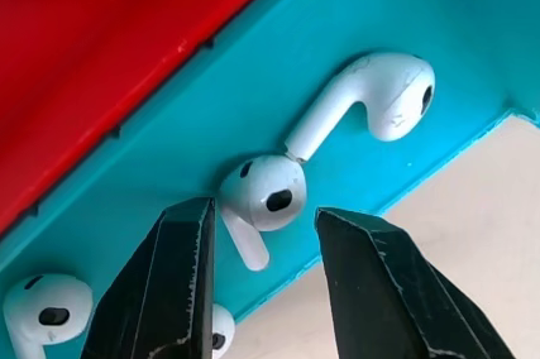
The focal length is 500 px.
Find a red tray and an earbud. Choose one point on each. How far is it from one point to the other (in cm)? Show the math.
Red tray: at (3, 82), depth ≈ 8.5 cm
Earbud: at (48, 307), depth ≈ 10.2 cm
Difference across the image ≈ 4.3 cm
Depth difference = 10.2 - 8.5 = 1.7 cm
Total distance = √(difference across the image² + depth difference²) = √(4.3² + 1.7²) = 4.6 cm
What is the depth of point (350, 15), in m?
0.092
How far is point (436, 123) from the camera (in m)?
0.111
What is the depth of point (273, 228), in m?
0.106
